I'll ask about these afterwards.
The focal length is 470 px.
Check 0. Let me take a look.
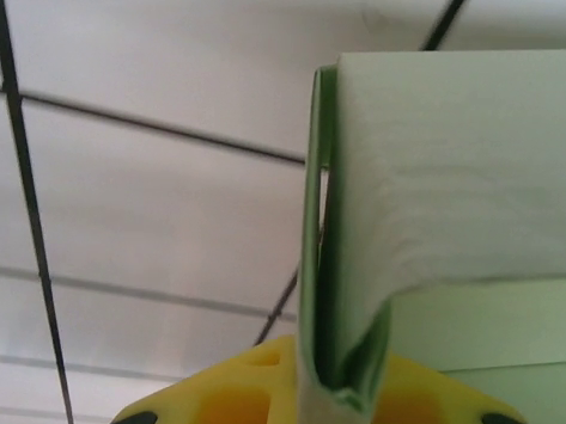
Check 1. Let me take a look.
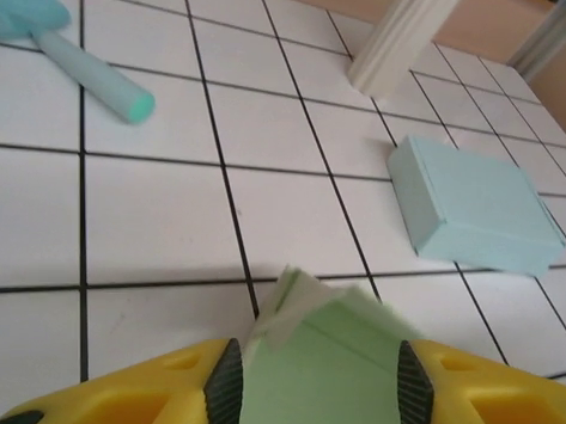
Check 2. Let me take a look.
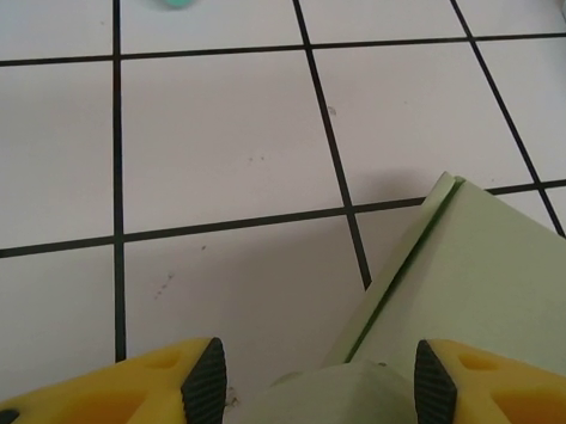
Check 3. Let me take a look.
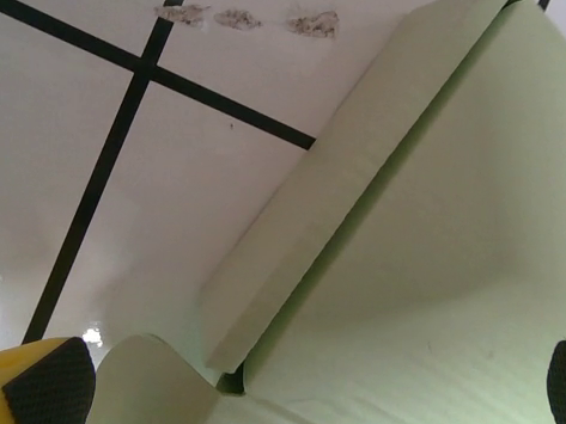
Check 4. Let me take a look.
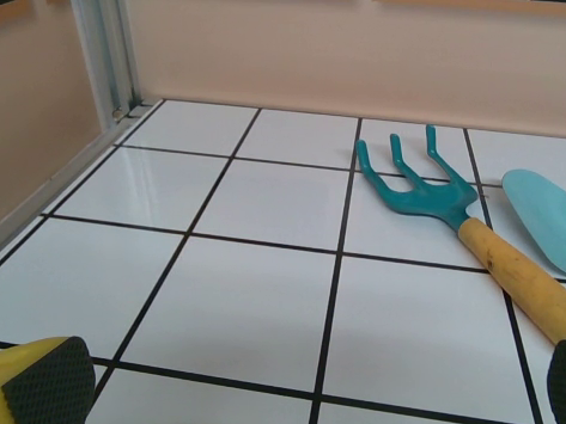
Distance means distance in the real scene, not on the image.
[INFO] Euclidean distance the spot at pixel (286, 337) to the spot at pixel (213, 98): 34 centimetres
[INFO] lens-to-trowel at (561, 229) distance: 29 centimetres
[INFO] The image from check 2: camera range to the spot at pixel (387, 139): 23 centimetres
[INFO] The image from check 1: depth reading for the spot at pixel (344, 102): 50 centimetres
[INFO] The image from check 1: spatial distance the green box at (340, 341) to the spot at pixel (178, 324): 10 centimetres
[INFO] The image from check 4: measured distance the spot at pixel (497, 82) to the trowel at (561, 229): 20 centimetres
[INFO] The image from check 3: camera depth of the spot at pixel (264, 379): 10 centimetres
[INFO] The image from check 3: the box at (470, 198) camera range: 10 centimetres
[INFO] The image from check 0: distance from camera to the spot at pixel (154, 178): 15 centimetres
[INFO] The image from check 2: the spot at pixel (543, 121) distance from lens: 25 centimetres
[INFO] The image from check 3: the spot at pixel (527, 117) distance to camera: 10 centimetres
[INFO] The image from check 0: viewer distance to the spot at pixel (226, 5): 11 centimetres
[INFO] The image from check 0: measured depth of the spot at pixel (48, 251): 19 centimetres
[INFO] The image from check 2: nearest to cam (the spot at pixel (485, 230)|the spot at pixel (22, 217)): the spot at pixel (485, 230)
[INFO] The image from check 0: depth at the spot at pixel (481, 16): 10 centimetres
